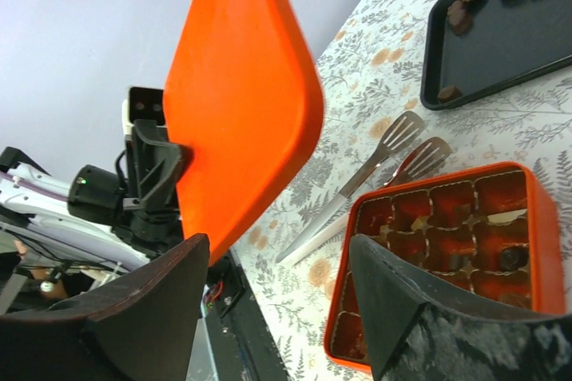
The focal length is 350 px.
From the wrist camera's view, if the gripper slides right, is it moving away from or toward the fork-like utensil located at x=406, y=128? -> Toward.
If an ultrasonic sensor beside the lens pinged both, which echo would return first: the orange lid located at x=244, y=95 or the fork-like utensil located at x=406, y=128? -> The orange lid.
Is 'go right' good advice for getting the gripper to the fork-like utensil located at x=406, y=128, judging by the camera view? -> Yes.
